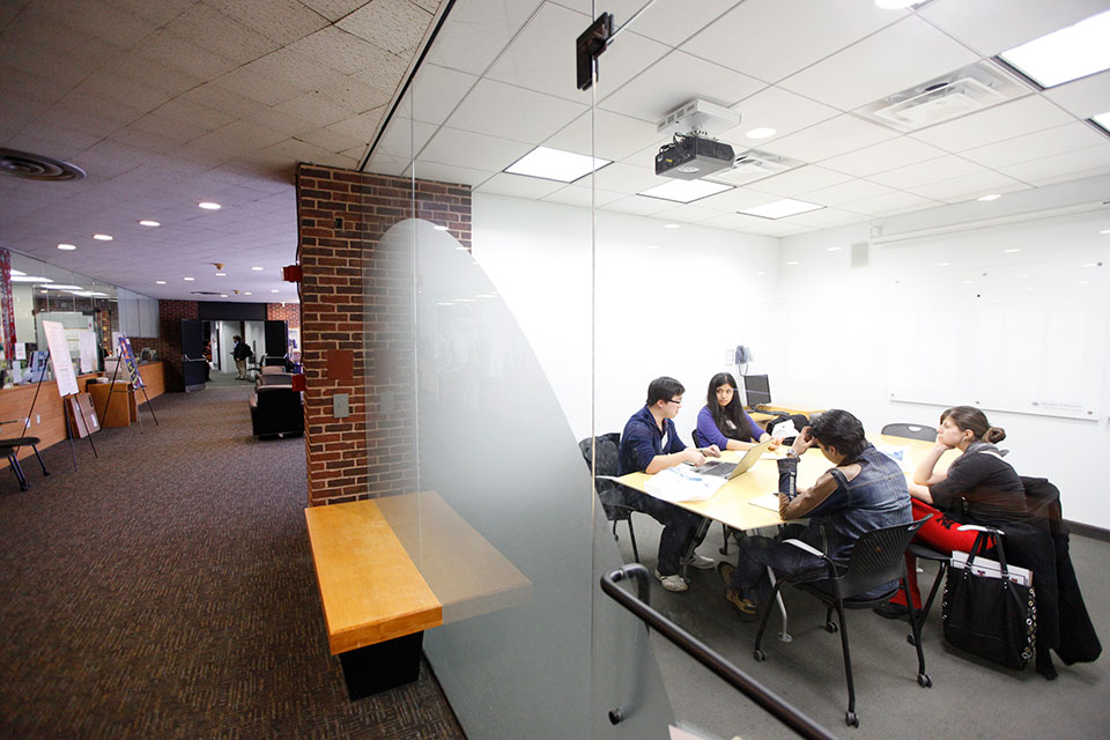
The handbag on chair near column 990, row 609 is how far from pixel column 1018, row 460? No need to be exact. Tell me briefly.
2 feet or so.
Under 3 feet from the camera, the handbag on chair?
No
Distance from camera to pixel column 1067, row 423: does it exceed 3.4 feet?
Yes
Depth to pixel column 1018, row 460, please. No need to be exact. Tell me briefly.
Approximately 7 feet.
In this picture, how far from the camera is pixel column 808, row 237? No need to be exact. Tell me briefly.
10 feet.
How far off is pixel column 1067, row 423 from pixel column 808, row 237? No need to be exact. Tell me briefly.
I get 4 feet.
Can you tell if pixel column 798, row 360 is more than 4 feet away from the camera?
Yes
